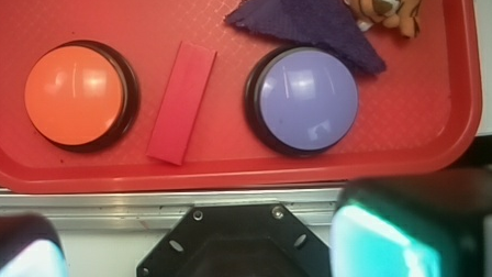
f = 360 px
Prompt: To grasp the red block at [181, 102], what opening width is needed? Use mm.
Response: 28 mm

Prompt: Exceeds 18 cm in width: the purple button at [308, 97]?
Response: No

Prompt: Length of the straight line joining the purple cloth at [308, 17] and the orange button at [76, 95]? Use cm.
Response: 18.4 cm

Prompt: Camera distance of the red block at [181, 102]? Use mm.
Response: 280 mm

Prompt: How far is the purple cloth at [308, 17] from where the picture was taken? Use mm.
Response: 280 mm

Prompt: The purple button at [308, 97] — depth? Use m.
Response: 0.259 m

